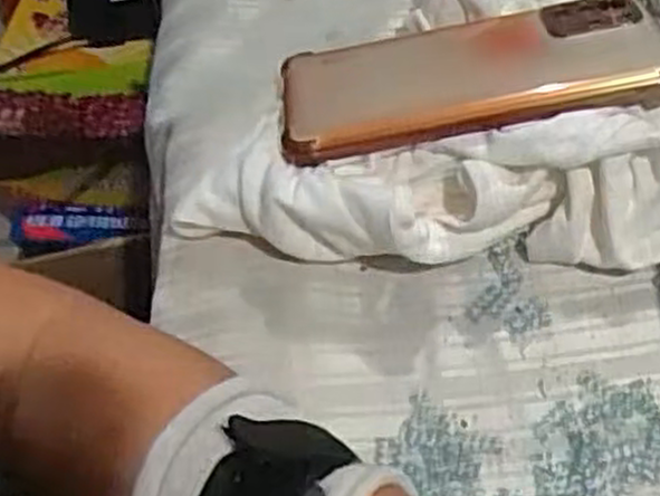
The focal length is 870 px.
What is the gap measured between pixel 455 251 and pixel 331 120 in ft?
0.24

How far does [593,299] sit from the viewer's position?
1.094 ft

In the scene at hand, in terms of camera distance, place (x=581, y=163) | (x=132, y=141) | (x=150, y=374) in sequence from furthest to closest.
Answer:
(x=132, y=141) → (x=581, y=163) → (x=150, y=374)

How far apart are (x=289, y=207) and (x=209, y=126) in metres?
0.09

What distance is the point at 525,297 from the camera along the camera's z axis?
1.104 ft

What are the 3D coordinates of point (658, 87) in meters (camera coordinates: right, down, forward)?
(0.129, -0.063, 0.329)

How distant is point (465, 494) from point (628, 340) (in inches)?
3.33

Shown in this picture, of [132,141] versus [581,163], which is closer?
[581,163]

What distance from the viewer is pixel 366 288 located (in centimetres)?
35.2

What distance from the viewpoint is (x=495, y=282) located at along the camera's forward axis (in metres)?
0.34

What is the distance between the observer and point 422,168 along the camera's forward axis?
349mm

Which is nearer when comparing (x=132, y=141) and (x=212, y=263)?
(x=212, y=263)

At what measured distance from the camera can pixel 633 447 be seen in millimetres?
302

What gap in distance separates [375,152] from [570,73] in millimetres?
83

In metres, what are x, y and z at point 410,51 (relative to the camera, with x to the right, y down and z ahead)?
(0.036, -0.088, 0.384)

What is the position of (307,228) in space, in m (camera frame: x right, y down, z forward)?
(-0.008, -0.008, 0.333)

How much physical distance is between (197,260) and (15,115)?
0.55 meters

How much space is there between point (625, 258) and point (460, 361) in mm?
75

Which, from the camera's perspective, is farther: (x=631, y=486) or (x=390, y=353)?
(x=390, y=353)

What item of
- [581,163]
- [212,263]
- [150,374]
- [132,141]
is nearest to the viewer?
[150,374]

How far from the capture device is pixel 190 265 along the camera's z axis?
0.36 metres

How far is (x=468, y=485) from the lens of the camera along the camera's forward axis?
11.96 inches

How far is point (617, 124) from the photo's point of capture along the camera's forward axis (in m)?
0.32
